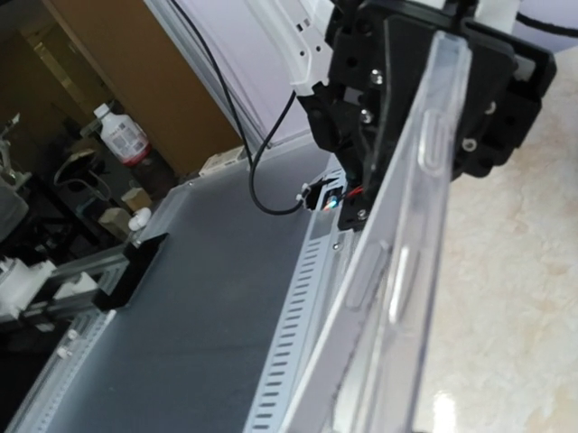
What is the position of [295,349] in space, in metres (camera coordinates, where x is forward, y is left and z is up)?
(0.426, -0.011, -0.125)

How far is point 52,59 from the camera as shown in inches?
131.57

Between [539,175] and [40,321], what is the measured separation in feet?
2.84

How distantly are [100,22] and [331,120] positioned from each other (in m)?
1.24

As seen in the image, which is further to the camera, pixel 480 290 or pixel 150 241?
pixel 150 241

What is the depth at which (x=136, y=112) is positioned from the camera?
1.56 meters

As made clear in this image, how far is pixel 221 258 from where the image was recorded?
632mm

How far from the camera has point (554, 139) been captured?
1.468 feet

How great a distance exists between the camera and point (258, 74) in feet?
2.51

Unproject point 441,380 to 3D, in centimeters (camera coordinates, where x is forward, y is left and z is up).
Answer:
(32.3, -11.7, -12.2)

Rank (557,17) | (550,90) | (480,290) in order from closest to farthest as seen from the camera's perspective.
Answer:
(480,290)
(550,90)
(557,17)

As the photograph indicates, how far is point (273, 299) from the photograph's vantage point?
502mm

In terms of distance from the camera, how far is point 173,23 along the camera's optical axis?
70.8 centimetres

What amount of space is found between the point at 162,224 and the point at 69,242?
269.8 cm

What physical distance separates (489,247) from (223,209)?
0.46 m

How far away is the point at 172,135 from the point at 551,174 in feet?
4.61

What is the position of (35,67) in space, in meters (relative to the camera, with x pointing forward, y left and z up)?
(3.314, 1.987, 1.197)

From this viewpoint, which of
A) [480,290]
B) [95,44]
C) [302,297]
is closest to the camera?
[480,290]

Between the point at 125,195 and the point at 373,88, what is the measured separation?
10.052 ft

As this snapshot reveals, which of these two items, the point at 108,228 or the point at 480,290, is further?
the point at 108,228

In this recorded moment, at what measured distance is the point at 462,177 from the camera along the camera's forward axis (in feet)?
1.60

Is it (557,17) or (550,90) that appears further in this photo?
(557,17)

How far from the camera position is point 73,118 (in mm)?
3536
